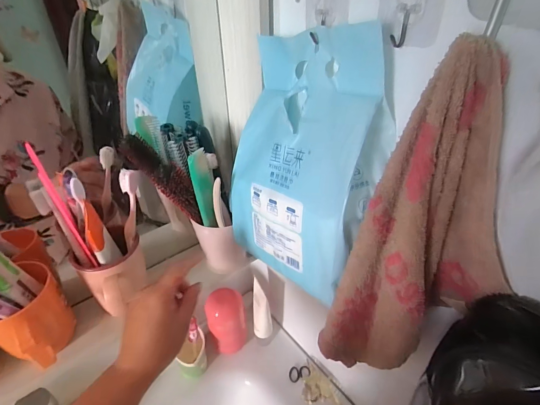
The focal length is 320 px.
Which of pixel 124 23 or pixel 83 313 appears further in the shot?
pixel 124 23

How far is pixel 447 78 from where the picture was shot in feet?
0.689

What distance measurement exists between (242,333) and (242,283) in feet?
0.407

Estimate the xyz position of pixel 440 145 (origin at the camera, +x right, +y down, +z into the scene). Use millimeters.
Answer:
(123, -41, 231)

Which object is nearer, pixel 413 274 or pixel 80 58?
pixel 413 274

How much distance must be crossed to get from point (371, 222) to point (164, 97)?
0.449 meters

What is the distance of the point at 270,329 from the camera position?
0.660 m

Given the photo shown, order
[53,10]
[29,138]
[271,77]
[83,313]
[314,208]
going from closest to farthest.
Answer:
[314,208], [271,77], [83,313], [29,138], [53,10]

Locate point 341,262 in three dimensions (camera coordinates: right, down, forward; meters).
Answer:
(0.068, 0.058, 0.309)

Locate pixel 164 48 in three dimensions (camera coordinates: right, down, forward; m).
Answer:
(-0.187, -0.275, 0.573)

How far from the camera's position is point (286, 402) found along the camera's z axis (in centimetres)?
61.3

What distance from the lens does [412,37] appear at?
0.268m

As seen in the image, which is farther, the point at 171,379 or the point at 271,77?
the point at 171,379

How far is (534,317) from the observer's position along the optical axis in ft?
0.849

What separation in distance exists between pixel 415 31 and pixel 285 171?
0.569ft

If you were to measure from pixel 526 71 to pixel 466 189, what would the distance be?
0.295 ft

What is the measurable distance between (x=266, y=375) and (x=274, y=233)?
1.366 ft

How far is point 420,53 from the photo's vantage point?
267mm

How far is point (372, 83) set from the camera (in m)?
0.282

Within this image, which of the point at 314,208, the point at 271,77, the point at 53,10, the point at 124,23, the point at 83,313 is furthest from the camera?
the point at 53,10

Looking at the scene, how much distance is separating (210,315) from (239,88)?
411mm

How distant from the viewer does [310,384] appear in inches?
23.60

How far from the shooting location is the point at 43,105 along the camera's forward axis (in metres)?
0.818
